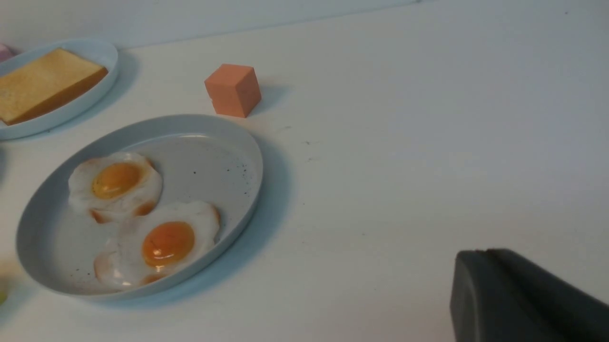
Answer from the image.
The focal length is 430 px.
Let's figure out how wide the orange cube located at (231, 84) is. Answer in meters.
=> approx. 0.051 meters
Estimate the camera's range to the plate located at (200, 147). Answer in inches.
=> approx. 16.1 inches
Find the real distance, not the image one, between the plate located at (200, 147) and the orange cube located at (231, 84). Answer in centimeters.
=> approx. 7.0 centimeters
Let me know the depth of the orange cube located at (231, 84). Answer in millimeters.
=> approx. 425 millimeters
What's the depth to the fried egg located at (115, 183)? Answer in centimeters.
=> approx. 36.7 centimeters
